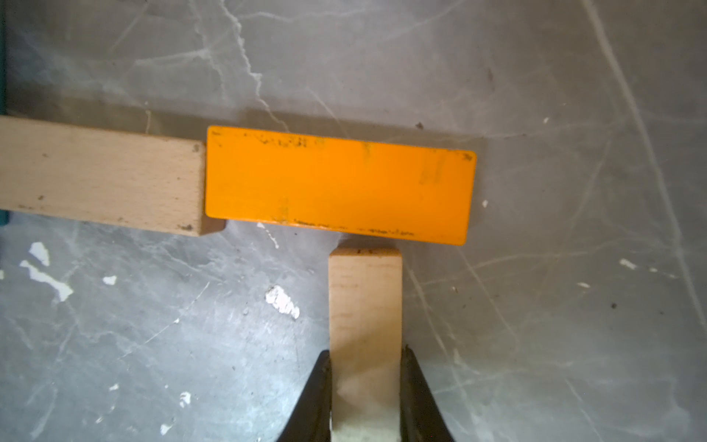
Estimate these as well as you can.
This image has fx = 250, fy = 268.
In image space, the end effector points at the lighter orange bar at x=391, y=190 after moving up.
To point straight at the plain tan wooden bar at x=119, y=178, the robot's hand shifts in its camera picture up.
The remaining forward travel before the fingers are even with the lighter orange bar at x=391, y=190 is 1.3 cm.
